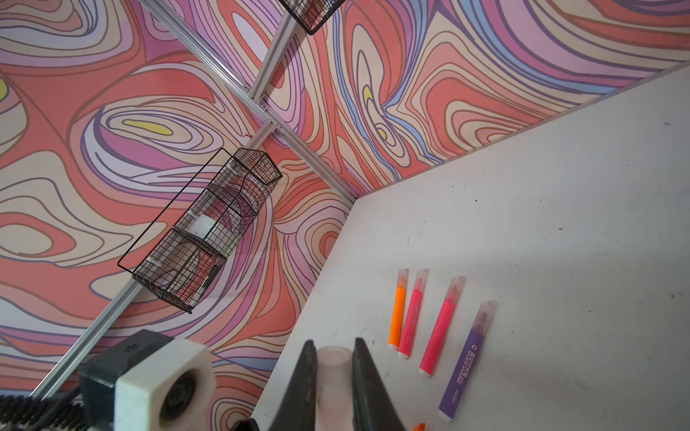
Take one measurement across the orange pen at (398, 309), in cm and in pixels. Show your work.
Actual size ≈ 13.5 cm
Edges: (393, 349), (404, 269)
Size in pixels = √((404 − 393)² + (349 − 269)²) = 81 px
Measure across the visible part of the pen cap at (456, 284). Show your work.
Actual size ≈ 4.1 cm
Edges: (450, 301), (460, 275)
Size in pixels = √((460 − 450)² + (301 − 275)²) = 28 px
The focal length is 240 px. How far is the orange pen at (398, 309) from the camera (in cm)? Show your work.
Distance from the camera = focal length × actual size ÷ size in pixels = 240 × 13.5 ÷ 81 = 40.0 cm
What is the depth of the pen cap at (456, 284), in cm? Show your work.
Distance from the camera = focal length × actual size ÷ size in pixels = 240 × 4.1 ÷ 28 = 35.1 cm
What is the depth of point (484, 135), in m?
0.532
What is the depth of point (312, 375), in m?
0.075
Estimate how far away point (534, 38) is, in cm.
38.9
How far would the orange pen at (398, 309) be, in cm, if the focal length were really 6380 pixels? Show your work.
Distance from the camera = focal length × actual size ÷ size in pixels = 6380 × 13.5 ÷ 81 = 1063.3 cm
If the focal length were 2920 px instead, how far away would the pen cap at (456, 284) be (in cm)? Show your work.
Distance from the camera = focal length × actual size ÷ size in pixels = 2920 × 4.1 ÷ 28 = 427.6 cm
